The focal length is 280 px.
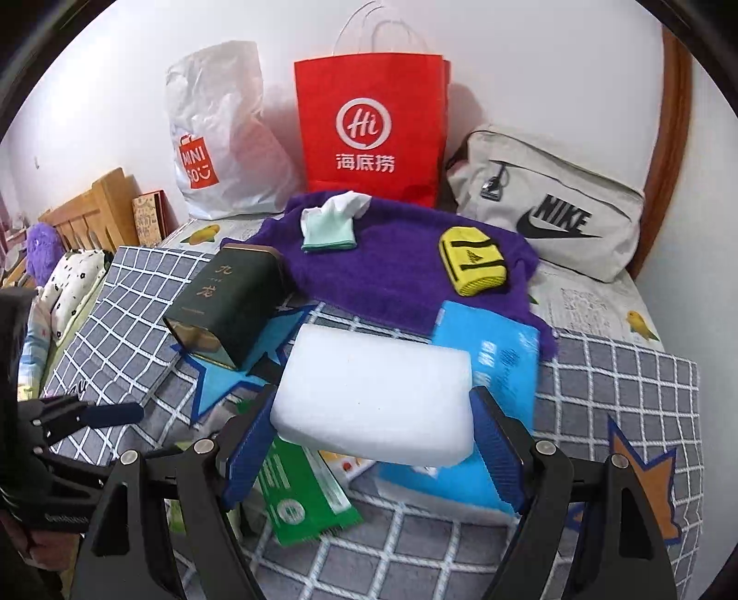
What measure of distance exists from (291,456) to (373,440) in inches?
4.54

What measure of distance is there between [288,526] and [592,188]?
1.751 ft

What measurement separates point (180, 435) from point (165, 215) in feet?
2.650

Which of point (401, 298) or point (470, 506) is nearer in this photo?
point (470, 506)

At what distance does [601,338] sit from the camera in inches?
9.98

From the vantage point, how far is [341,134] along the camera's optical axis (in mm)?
375

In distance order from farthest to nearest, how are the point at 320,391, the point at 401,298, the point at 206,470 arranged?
the point at 401,298, the point at 320,391, the point at 206,470

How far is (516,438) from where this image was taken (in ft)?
0.242

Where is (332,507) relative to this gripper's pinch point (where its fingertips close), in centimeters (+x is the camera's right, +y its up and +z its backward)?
(-2.9, -8.9, -2.2)

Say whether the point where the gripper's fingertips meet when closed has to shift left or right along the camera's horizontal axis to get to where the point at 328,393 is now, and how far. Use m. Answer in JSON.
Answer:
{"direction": "left", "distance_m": 0.019}

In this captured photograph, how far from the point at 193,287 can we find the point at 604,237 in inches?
21.42

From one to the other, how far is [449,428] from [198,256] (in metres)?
0.399

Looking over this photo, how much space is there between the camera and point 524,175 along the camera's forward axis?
1.100 feet

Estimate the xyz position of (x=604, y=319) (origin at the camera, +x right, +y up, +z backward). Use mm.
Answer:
(314, -7, -295)

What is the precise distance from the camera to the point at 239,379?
9.44 inches

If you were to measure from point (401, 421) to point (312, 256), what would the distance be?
29.8 centimetres

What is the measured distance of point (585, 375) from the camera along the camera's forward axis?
23.0 cm

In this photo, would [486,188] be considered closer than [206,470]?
No

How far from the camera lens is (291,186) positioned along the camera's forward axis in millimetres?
461

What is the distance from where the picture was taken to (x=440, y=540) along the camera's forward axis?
0.479 ft

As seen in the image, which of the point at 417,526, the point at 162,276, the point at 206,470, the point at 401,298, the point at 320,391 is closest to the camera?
the point at 206,470

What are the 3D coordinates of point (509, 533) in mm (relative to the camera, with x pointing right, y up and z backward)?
(96, -156, -140)

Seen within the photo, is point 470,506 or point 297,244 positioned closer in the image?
point 470,506

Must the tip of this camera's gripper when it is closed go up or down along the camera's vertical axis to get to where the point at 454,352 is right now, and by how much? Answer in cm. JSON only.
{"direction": "up", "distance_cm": 1.9}

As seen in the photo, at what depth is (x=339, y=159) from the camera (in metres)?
0.410

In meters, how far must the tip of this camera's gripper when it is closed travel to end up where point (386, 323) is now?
0.158

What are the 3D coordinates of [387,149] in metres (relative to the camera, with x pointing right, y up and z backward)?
(0.018, 0.248, -0.377)
